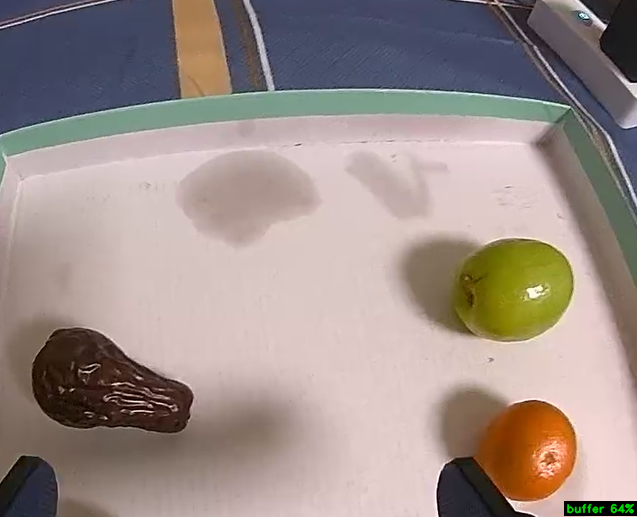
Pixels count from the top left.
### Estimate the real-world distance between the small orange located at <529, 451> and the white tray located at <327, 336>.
8.6 centimetres.

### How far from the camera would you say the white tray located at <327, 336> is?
18.6 centimetres.

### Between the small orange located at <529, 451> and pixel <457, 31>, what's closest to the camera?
The small orange located at <529, 451>.

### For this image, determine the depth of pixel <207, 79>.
24.4 centimetres.

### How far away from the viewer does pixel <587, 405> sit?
18.5 centimetres.

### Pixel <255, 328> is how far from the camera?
18.4 centimetres.

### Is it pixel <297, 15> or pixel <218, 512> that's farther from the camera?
Pixel <297, 15>.

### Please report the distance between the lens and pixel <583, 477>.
16.9 centimetres.

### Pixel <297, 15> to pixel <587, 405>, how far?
26.6 centimetres.

